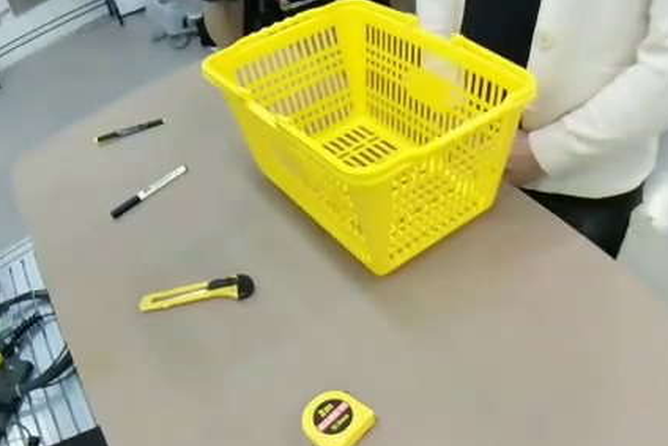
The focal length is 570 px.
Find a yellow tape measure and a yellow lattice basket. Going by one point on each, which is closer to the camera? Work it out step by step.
Yellow tape measure: at (337, 423), depth: about 53.1 cm
Yellow lattice basket: at (371, 125), depth: about 83.0 cm
Comparison: 53.1 < 83.0
Answer: yellow tape measure
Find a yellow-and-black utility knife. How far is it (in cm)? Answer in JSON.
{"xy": [194, 292], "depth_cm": 68.5}
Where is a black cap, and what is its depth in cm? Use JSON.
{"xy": [125, 207], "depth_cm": 82.6}
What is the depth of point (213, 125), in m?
0.929
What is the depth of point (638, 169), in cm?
72.5
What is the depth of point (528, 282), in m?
0.615
